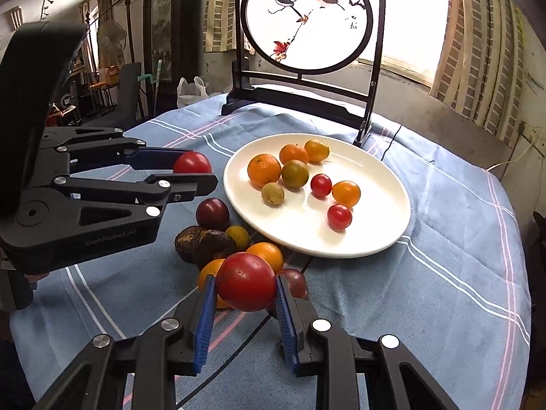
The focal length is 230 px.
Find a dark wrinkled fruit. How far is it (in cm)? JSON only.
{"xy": [212, 245], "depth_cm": 20.9}
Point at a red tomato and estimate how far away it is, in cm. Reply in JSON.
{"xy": [245, 283], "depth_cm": 10.9}
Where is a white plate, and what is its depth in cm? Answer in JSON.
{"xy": [298, 225], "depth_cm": 26.8}
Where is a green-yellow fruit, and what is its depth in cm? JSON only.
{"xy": [235, 232], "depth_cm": 24.3}
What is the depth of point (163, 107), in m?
1.601
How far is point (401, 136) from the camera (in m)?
0.476
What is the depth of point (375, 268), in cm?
22.5
